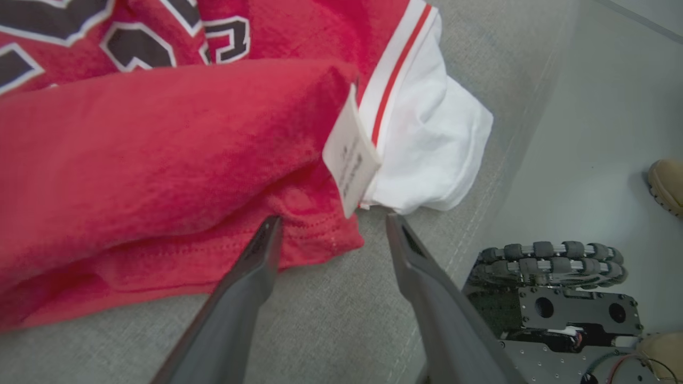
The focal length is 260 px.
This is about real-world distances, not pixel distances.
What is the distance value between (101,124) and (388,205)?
4.89 inches

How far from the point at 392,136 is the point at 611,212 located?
2.875ft

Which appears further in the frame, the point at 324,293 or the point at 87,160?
the point at 324,293

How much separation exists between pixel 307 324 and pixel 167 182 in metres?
0.085

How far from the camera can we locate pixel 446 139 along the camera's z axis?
0.147 metres

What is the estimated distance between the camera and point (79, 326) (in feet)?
0.346

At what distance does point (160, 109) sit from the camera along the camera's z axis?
0.311ft

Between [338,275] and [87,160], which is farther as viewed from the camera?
[338,275]

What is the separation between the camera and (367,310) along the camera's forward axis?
0.424 feet

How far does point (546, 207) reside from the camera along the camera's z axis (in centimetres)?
65.2

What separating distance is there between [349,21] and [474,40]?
0.410 ft

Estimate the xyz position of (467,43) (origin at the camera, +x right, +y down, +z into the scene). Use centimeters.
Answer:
(10.1, -12.8, 20.5)

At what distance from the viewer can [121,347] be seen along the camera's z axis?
10.6 centimetres

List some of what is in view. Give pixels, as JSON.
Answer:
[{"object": "small white sewn-in tag", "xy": [350, 155]}]

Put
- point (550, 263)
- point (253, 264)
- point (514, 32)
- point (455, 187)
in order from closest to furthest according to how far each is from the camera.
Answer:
1. point (253, 264)
2. point (455, 187)
3. point (514, 32)
4. point (550, 263)

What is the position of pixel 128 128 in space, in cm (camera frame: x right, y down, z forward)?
(-7.6, -2.7, 9.1)

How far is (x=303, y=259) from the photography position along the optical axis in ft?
0.405

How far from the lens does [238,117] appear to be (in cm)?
10.0
